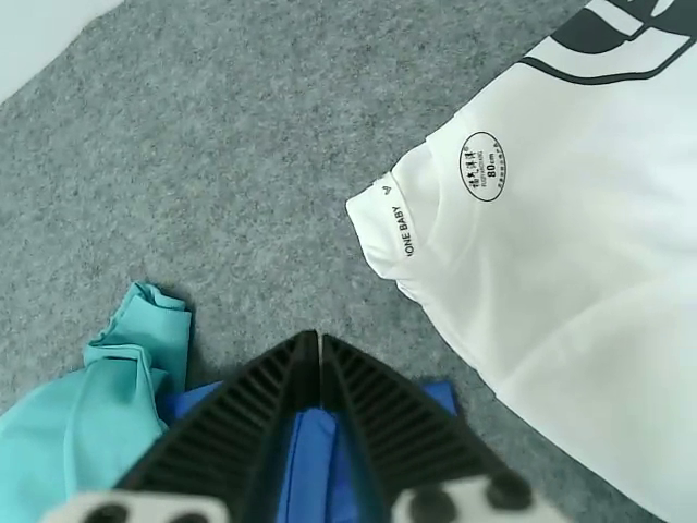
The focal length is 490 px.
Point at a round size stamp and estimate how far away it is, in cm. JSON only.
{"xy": [481, 166], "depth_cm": 22.7}
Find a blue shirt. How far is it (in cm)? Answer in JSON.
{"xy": [310, 447], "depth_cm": 23.0}
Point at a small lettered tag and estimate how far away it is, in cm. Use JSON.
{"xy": [403, 223], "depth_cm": 22.6}
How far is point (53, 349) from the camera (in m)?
0.328
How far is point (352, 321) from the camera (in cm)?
26.0
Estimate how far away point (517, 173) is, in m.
0.226
